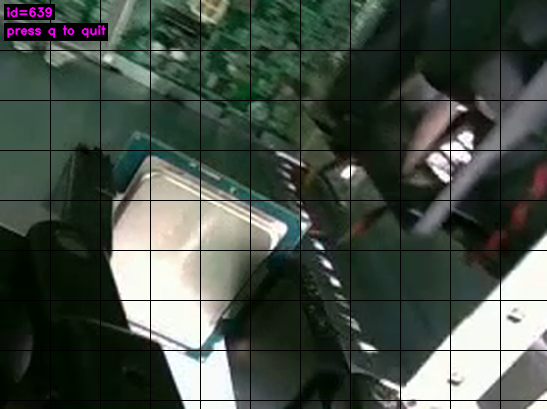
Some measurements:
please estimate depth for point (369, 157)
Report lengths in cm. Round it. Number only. 25
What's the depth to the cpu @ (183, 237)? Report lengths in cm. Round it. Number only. 15
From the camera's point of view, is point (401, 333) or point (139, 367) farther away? point (401, 333)
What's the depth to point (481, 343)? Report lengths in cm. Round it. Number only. 20
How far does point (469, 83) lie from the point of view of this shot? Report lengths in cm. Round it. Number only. 22
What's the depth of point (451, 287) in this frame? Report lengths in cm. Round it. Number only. 23
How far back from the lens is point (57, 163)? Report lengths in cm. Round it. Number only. 22
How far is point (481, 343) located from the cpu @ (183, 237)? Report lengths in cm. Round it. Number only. 9
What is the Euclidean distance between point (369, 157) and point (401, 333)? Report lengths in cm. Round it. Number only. 5
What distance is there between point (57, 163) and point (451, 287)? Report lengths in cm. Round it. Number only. 11
